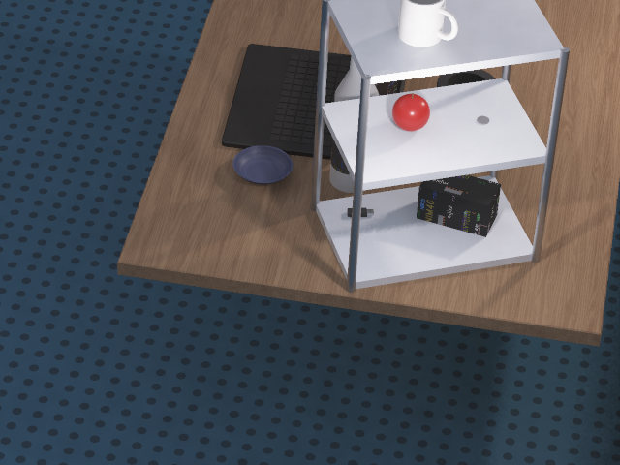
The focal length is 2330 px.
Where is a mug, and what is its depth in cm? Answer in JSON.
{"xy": [424, 22], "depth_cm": 363.2}
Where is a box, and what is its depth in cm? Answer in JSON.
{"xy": [459, 202], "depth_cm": 394.9}
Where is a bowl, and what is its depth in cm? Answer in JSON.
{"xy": [263, 165], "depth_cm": 411.7}
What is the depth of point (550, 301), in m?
3.880
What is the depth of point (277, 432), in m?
4.481
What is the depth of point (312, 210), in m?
4.033
